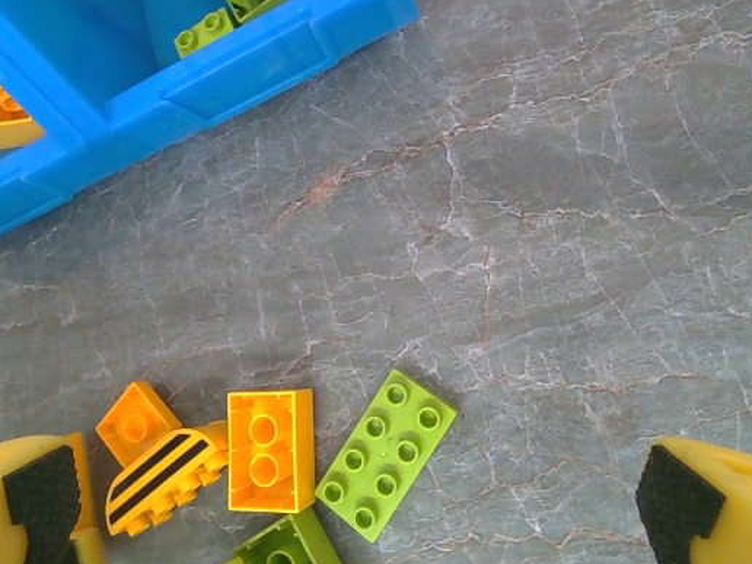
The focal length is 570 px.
Q: Counting the green lego near column 376, row 465 and the small green block near column 222, row 19, how many lie further left in the image than the small green block near column 222, row 19: one or none?
a) one
b) none
A: b
Q: If the small green block near column 222, row 19 tows the green lego near column 376, row 465 behind it, which way is the pair heading in the image, left or right?
a) left
b) right
A: a
